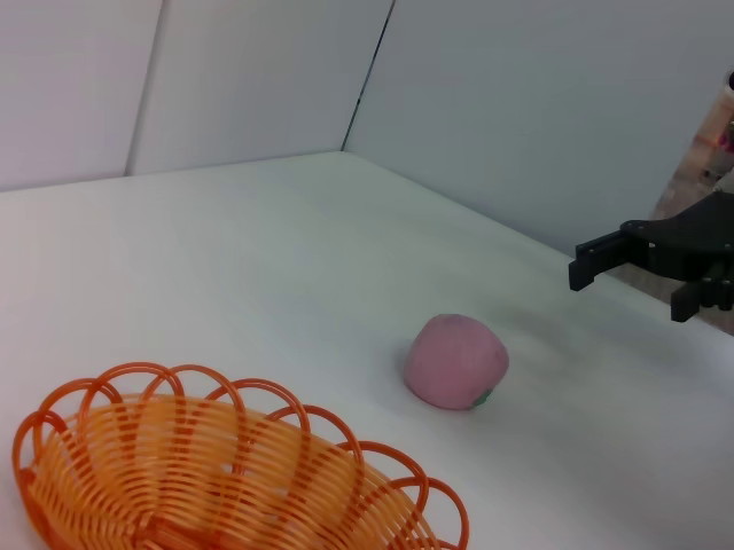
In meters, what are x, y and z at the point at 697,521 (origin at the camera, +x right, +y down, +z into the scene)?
(0.194, 0.140, 0.404)

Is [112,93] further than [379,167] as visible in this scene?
No

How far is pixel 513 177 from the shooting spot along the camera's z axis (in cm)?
81.2

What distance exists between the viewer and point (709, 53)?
2.300ft

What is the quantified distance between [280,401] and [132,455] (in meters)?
0.102

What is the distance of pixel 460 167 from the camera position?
83.5 centimetres

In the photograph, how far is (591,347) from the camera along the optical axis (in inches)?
23.01

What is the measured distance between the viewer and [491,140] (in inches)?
31.93

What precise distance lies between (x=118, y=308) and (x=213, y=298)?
0.210 feet

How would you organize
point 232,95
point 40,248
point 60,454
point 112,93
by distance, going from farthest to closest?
1. point 232,95
2. point 112,93
3. point 40,248
4. point 60,454

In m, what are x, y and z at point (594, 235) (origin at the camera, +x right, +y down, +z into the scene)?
(0.266, -0.048, 0.793)

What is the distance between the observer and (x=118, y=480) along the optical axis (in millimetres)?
272

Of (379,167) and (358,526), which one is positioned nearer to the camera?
(358,526)

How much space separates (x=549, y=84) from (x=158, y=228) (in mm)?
473

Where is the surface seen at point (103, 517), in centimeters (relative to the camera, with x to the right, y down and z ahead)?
(-9.4, 8.9, 26.1)

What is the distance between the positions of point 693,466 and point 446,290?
0.733ft

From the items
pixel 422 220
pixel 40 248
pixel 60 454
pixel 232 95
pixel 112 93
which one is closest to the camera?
pixel 60 454

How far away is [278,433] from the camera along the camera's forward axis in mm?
311

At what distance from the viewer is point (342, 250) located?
59.1cm

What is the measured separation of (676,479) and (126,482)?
1.098 ft

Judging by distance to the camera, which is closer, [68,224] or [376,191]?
[68,224]

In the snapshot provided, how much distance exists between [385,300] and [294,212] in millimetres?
150

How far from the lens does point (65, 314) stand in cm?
37.7
